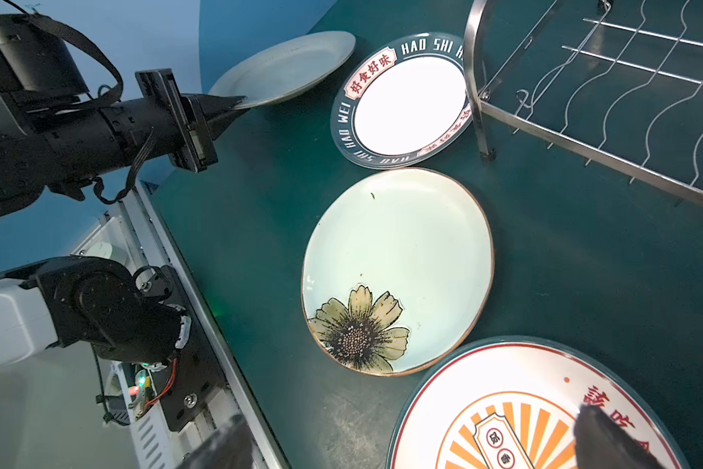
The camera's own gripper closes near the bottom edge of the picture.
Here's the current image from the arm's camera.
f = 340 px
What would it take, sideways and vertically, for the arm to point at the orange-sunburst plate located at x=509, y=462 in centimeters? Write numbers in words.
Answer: eight centimetres right, then sixteen centimetres down
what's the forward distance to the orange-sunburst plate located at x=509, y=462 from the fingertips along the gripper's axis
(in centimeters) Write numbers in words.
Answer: ten centimetres
